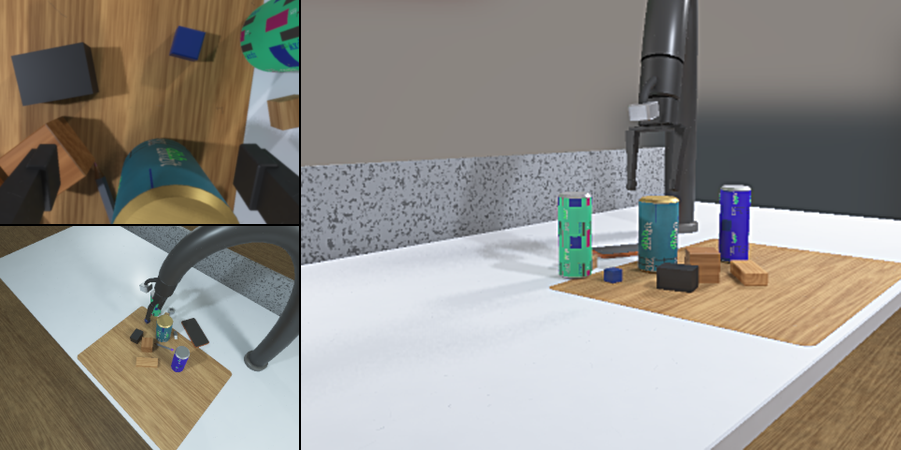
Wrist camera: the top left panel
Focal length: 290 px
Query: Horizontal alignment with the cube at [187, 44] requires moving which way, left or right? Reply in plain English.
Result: Relative to the end effector, the cube at [187, 44] falls on the right.
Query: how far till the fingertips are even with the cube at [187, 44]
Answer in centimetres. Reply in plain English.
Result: The forward distance from the fingertips along the tool axis to the cube at [187, 44] is 12.7 centimetres.
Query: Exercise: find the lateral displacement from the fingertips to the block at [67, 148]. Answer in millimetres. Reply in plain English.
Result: The sideways correction needed to align the end effector with the block at [67, 148] is 50 millimetres to the left.
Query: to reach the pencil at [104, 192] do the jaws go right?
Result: nope
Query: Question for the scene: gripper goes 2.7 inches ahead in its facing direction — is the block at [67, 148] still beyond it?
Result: yep
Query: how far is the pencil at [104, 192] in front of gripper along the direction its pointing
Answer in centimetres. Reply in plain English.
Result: The fingertips would come level with the pencil at [104, 192] after a forward move of 11.4 centimetres.
